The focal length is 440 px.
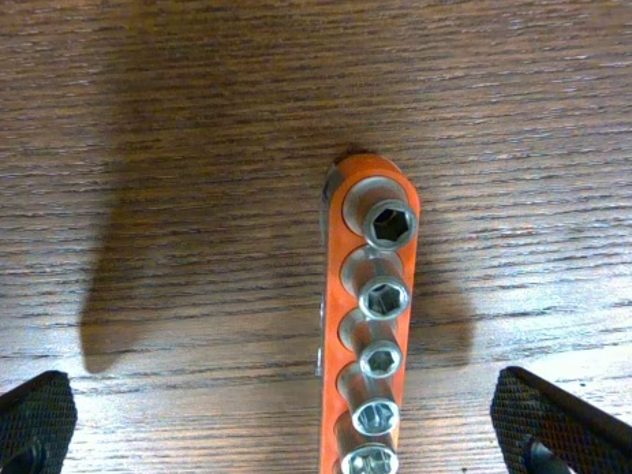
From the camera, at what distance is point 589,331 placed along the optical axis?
0.10 meters

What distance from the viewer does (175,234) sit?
0.09 m

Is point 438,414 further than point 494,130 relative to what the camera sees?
Yes

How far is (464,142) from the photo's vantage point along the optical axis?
0.09 metres

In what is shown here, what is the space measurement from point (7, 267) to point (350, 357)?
0.07 metres

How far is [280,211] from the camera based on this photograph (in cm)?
8.9

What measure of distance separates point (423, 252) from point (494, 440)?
58 mm

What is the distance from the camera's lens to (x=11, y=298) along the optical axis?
0.09 metres

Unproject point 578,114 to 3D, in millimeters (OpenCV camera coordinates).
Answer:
(49, -23, 86)

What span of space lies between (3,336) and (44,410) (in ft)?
0.09

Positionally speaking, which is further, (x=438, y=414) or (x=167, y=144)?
(x=438, y=414)

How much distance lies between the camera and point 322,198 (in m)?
0.09

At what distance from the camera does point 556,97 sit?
0.280ft

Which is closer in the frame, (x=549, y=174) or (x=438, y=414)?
(x=549, y=174)

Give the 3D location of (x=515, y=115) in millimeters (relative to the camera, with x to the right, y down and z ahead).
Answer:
(37, -23, 86)

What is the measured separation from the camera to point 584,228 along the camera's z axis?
96 mm

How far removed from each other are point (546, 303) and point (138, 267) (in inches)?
3.54

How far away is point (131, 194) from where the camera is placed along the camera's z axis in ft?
0.28

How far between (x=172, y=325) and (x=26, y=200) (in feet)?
0.13

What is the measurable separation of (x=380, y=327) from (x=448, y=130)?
0.04 m

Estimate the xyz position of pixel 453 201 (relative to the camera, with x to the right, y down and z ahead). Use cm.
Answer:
(2.8, -0.7, 9.1)
